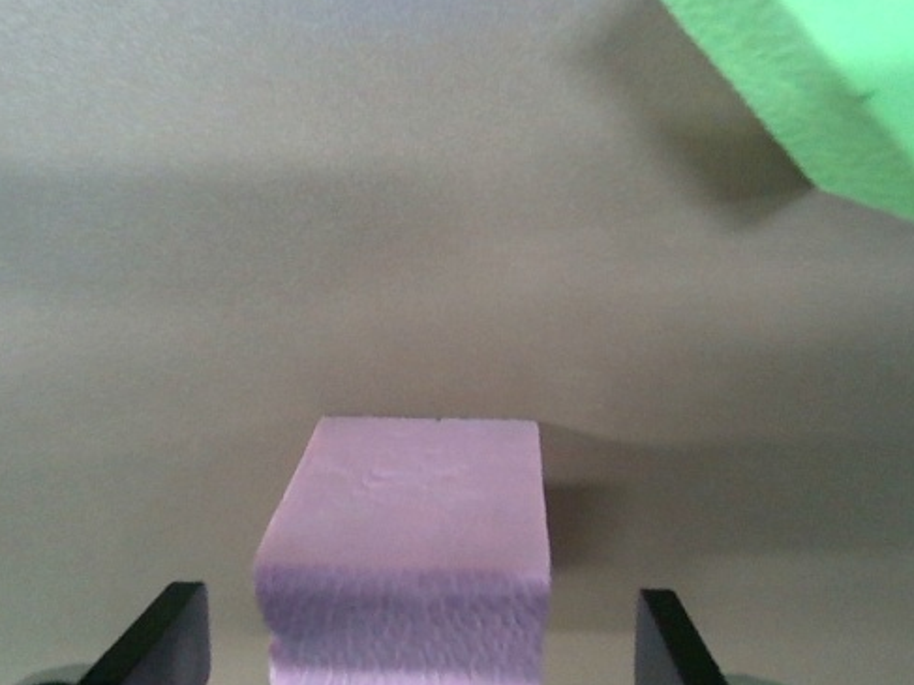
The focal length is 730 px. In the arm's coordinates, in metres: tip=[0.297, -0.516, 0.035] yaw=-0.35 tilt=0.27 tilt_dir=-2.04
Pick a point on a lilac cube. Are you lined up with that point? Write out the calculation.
Lilac cube: at (408, 635)
Spot straight below the gripper: (423, 626)
Offset right in the image ~ -0.001 m
Offset up in the image ~ 0.015 m
Image right, in the arm's axes = (cos(yaw), sin(yaw)) = (cos(-0.35), sin(-0.35)) = (0.939, -0.343)
Image up, in the arm's axes = (-sin(yaw), cos(yaw)) = (0.343, 0.939)
Move = offset right * image right + offset up * image up = -0.001 * (0.939, -0.343) + 0.015 * (0.343, 0.939) = (0.004, 0.014) m
Target = tip + move = (0.297, -0.516) + (0.004, 0.014) = (0.301, -0.502) m
Length of the move = sqrt(0.004**2 + 0.014**2) = 0.015 m
Lined up (within 0.02 m)? 0.015 < 0.02, so yes
